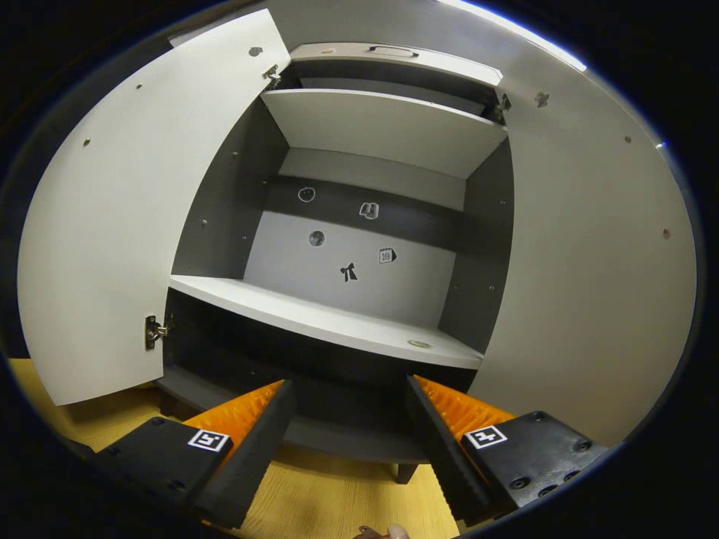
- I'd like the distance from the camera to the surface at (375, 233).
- 538 mm
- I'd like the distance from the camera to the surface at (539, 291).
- 196 mm
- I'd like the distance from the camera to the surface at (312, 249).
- 537 mm
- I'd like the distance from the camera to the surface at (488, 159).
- 410 mm
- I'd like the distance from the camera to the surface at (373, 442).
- 301 mm
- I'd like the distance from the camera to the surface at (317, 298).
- 529 mm
